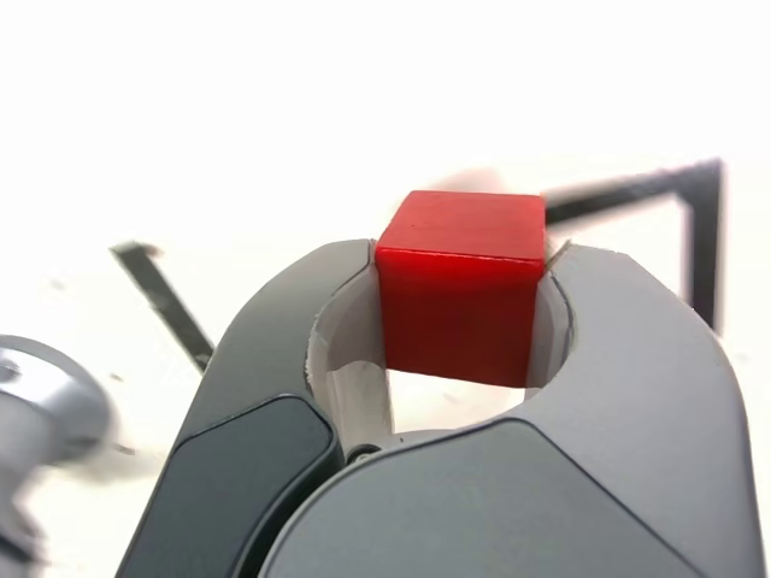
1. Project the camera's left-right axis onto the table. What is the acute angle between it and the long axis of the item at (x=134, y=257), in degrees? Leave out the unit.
70
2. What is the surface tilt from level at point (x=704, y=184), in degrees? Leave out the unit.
1
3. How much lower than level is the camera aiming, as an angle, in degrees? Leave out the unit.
57
